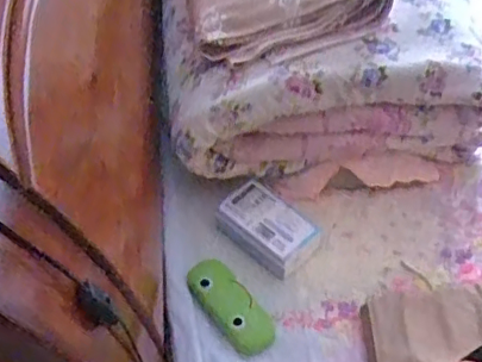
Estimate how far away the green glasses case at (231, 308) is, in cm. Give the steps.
Edges: (196, 264), (267, 349)
Actual span ≈ 16.0 cm
Span in pixels = sqrt((267 - 196)^2 + (349 - 264)^2) = 111 px
Focal length ≈ 670 px
Depth = focal length * actual span / span in pixels = 670 * 16.0 / 111 = 96.6 cm
